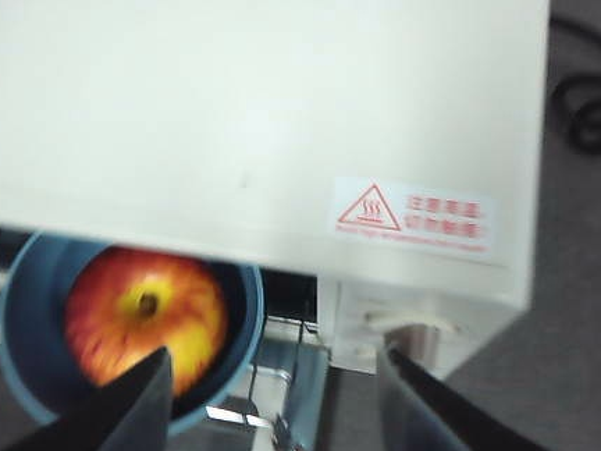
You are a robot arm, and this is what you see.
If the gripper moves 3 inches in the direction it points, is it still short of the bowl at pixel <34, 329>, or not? Yes.
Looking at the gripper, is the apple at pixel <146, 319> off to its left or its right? Left, as far as I can tell.
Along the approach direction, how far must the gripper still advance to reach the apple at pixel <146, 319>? About 0.122 meters along the axis.
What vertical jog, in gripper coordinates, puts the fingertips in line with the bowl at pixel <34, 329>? You'd move 0.068 meters down.
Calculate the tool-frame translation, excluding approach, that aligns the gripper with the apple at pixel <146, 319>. Shift 0.056 meters left and 0.055 meters down.
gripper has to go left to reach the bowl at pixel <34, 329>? Yes.
